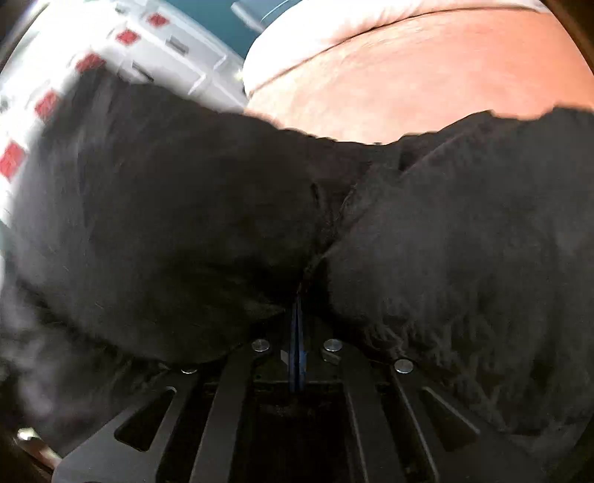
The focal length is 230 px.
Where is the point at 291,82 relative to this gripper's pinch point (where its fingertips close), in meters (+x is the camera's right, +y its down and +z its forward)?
(-0.013, -0.605, 0.536)

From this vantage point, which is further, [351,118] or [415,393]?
[351,118]

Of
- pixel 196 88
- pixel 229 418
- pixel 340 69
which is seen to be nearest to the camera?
pixel 229 418

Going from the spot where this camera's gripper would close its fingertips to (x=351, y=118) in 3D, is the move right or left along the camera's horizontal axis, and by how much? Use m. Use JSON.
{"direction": "right", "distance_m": 0.089}

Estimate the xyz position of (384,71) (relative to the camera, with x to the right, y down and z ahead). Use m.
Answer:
(0.171, -0.328, 0.321)

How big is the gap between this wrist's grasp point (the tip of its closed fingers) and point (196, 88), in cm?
182.6

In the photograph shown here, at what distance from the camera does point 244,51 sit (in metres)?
1.53

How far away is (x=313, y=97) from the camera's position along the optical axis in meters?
0.46

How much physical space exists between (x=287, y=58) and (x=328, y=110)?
62.8 cm

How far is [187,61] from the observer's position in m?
1.22

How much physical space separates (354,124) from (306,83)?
392mm

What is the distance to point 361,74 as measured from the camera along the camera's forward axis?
0.37m

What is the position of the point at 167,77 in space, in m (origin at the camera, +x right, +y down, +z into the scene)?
(-0.909, -1.180, 1.122)

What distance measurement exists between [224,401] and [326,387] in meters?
0.03

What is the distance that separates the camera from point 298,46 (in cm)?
65.8

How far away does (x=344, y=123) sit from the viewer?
1.050 ft

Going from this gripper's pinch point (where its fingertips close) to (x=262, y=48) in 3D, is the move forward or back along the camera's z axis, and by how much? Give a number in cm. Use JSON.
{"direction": "forward", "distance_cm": 60.6}

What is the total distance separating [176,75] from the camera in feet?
3.86

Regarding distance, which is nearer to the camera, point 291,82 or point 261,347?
point 261,347

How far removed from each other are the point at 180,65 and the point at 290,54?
3.746 ft

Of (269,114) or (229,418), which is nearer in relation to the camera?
(229,418)

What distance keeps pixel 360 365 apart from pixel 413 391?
0.02 meters

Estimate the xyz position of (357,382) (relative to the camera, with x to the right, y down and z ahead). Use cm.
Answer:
(2.0, 4.4, 6.2)

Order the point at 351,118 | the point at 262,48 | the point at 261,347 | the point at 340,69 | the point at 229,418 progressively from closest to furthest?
the point at 229,418
the point at 261,347
the point at 351,118
the point at 340,69
the point at 262,48

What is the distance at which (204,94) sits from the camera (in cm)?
136.0

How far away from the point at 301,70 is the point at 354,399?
937mm

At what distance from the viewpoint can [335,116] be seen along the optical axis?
0.35m
